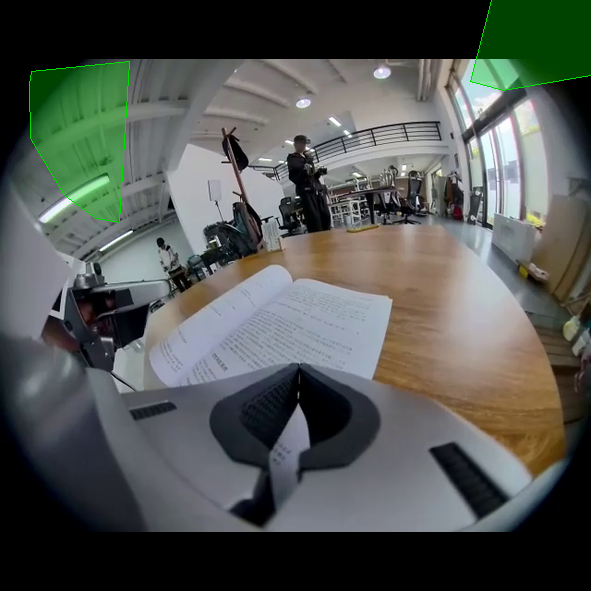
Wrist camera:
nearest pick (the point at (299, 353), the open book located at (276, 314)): point at (299, 353)
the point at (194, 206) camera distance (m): 2.1
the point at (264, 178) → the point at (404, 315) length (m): 5.2
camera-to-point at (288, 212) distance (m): 3.1
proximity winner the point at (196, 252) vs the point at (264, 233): point at (264, 233)
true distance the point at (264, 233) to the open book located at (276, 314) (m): 0.6
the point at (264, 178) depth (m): 3.6
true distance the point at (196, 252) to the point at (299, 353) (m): 3.2
